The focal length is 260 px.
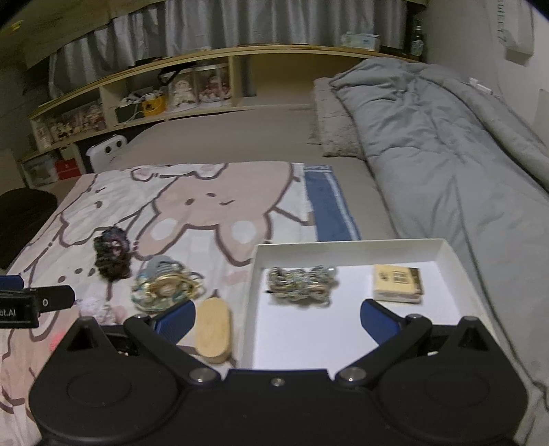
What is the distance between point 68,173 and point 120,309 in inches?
60.51

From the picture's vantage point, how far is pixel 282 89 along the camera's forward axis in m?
1.192

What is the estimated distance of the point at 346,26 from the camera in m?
0.972

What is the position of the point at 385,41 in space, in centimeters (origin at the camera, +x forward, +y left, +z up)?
(99.9, -57.5, 107.7)

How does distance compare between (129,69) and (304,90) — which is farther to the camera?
(304,90)

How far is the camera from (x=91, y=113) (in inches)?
41.45

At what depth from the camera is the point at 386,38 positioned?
98.9cm

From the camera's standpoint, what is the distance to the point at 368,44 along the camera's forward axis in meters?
0.871

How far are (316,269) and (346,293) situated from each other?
5.8cm

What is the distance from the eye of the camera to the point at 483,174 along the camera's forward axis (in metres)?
0.366

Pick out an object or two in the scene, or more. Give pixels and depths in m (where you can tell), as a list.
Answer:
- grey quilt (446,144): 0.499 m
- small yellow box (396,283): 0.333 m
- small wooden brush (213,329): 0.307 m
- silver braided chain (300,283)

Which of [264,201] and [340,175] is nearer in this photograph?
[264,201]

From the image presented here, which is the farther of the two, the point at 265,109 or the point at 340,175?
the point at 265,109

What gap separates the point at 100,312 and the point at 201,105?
111.8 cm

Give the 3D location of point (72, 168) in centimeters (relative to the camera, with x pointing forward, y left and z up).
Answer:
(119.1, 133.7, 44.5)

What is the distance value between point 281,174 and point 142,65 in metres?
0.945

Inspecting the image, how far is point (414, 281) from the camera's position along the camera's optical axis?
0.332 metres

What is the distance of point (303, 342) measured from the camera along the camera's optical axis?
0.998ft
